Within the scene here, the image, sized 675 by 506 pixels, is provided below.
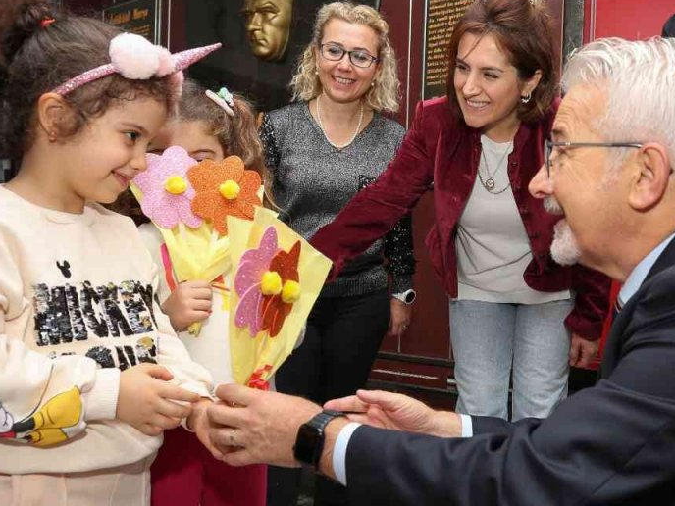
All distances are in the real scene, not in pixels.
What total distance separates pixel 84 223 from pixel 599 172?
2.61 ft

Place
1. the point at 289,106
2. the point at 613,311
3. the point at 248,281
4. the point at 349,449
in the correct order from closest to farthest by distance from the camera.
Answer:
the point at 349,449
the point at 248,281
the point at 613,311
the point at 289,106

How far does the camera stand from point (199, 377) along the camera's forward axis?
1.35 m

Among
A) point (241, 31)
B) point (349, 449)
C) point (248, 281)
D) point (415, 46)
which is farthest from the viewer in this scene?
point (241, 31)

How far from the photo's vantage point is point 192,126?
67.3 inches

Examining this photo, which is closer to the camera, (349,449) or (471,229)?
(349,449)

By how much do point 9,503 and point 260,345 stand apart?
42cm

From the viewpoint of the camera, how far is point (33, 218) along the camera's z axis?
1221 millimetres

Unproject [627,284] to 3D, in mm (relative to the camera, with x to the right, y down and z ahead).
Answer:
(455, 49, 1208)

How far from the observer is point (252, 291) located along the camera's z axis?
1.30 m

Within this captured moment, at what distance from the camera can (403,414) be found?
1.27 metres

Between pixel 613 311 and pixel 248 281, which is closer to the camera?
pixel 248 281

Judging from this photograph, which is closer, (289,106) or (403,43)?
(289,106)

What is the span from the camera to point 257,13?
397 centimetres

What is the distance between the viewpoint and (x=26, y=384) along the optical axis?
1077mm

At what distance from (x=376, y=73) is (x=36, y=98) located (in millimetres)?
1309

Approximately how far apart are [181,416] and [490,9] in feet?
4.41

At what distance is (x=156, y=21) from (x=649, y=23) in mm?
2875

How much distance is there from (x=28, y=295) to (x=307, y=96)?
1.41m

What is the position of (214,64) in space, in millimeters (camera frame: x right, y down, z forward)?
(-613, -956, 4223)

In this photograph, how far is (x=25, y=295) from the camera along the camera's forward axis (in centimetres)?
117

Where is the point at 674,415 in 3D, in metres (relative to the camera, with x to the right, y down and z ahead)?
(0.39, 0.19, 0.88)

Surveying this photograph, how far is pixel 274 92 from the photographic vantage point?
3.92 meters
